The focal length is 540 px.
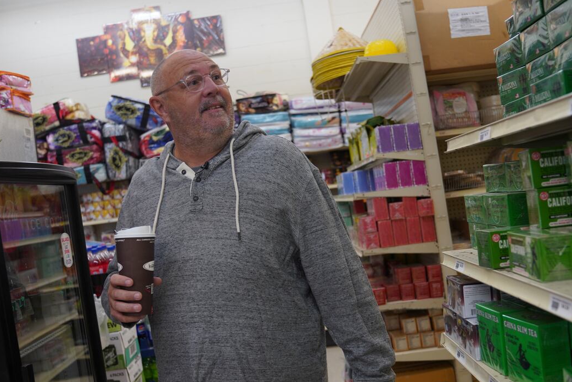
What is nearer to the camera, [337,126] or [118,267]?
[118,267]

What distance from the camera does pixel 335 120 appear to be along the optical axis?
234 inches

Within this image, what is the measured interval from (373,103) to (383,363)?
3530mm

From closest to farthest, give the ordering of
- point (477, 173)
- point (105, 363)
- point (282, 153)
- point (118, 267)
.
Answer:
point (118, 267) → point (282, 153) → point (105, 363) → point (477, 173)

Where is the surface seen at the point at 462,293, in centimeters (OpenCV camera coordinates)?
(67, 39, 207)

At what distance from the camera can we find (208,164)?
70.9 inches

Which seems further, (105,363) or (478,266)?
(105,363)

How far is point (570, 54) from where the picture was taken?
4.59 ft

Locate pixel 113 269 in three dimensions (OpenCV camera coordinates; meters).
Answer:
(-0.64, 0.29, 1.97)

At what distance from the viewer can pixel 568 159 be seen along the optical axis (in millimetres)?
1463

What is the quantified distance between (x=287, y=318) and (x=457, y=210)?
2559 mm

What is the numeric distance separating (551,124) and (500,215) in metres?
0.31

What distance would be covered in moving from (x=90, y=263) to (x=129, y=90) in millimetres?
2963

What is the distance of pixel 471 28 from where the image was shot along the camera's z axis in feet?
11.2

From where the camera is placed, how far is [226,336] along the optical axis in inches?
64.4

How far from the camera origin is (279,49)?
6716mm

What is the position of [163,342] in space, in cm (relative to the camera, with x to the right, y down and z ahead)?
(-40, 49, 173)

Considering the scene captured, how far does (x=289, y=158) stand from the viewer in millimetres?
1811

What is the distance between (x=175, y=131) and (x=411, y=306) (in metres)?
2.12

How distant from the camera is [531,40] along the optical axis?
1649 millimetres

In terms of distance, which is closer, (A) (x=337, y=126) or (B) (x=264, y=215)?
(B) (x=264, y=215)

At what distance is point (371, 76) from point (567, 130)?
7.07ft

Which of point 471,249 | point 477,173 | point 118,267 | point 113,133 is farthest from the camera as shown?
point 113,133
